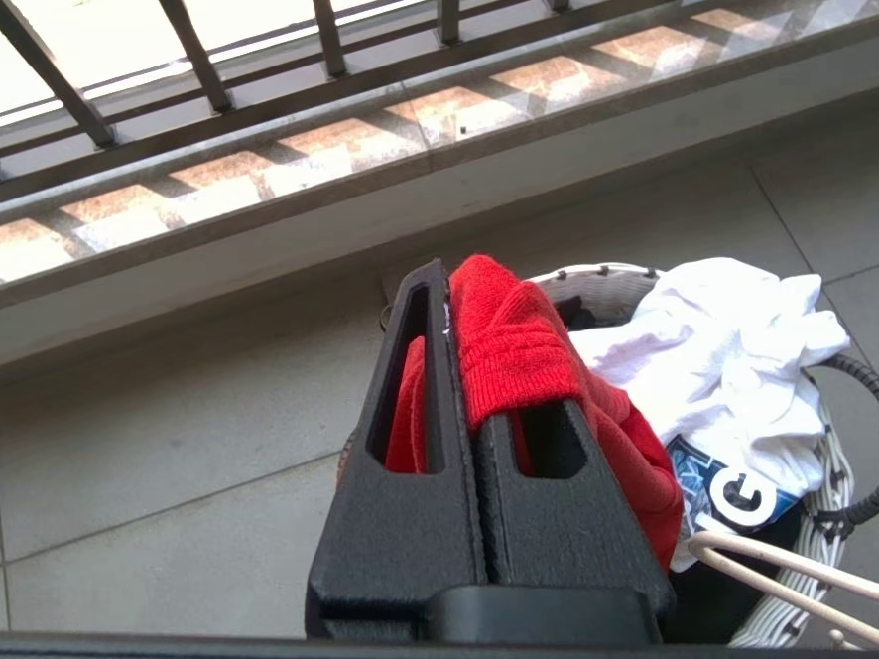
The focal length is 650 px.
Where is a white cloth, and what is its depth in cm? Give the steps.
Pixel: (712, 347)
Edges: (678, 267), (785, 509)
Span in the image = √((785 − 678)² + (509 − 267)²) = 265 px
Physical span ≈ 21.2 cm
Depth = focal length × physical span / span in the image = 650 × 21.2 / 265 = 52.0 cm
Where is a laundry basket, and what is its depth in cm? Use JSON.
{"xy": [607, 285], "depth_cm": 59.2}
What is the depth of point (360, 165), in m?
0.71
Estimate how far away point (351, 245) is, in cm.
83.7
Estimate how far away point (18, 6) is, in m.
0.55
